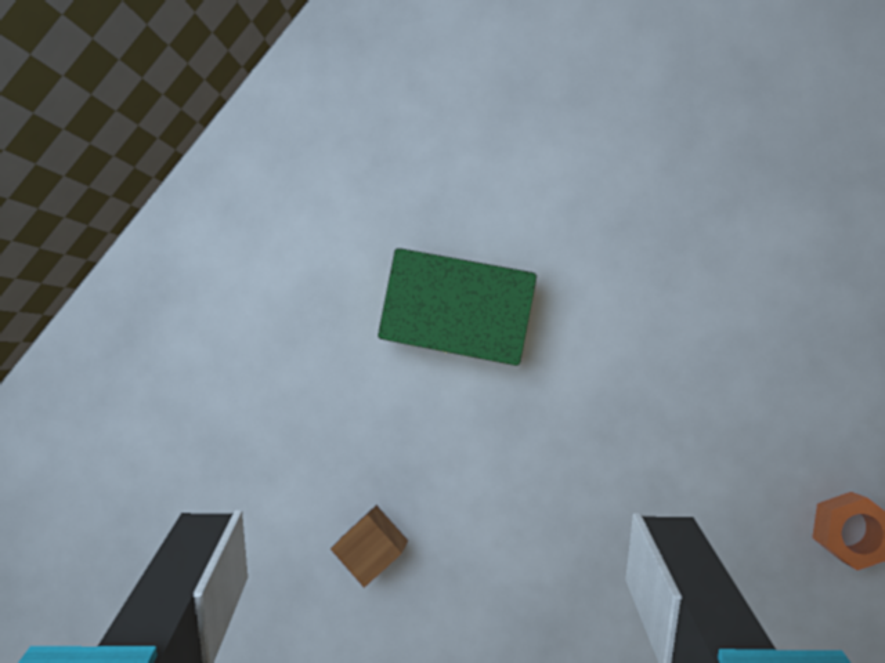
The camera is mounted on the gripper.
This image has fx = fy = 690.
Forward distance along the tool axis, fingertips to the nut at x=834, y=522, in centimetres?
20.5 centimetres
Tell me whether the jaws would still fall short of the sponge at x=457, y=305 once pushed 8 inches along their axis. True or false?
true
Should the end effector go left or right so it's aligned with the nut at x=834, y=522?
right
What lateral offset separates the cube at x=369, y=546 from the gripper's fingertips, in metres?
0.042 metres left
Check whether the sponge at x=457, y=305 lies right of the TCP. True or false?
true
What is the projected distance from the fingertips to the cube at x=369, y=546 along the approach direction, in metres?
0.213 metres
